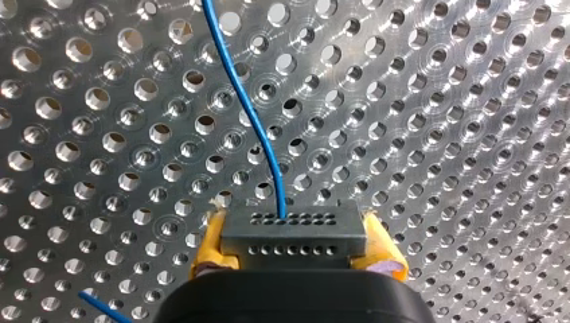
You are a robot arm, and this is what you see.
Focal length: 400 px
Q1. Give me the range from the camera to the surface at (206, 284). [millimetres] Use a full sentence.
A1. The estimated depth of the surface at (206, 284) from the camera is 80 mm.

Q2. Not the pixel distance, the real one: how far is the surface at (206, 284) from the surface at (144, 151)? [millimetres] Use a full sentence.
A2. The distance of the surface at (206, 284) from the surface at (144, 151) is about 118 mm.

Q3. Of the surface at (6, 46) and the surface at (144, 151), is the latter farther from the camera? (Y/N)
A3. Y

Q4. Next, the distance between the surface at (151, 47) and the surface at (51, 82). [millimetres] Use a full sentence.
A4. The surface at (51, 82) lies at a distance from the surface at (151, 47) of about 42 mm.

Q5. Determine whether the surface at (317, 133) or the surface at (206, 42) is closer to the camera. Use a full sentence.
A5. Measured from the camera, the closer of the surface at (317, 133) and the surface at (206, 42) is the surface at (206, 42).

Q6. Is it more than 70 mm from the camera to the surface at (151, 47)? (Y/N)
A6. Y

